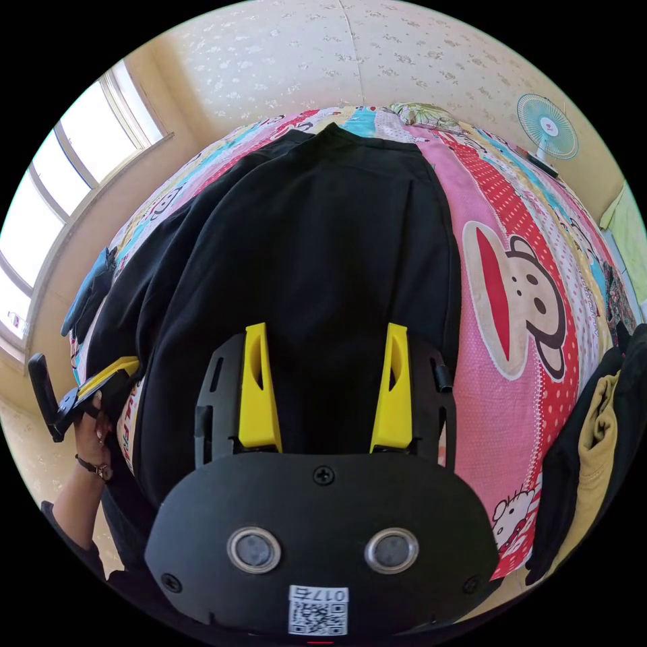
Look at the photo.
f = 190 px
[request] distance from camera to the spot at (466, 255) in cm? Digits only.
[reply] 15.4
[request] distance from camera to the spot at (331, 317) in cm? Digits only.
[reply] 13.4
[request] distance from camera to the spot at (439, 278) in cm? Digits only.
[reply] 14.5
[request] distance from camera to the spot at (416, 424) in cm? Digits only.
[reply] 6.2
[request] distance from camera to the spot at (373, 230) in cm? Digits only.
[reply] 16.7
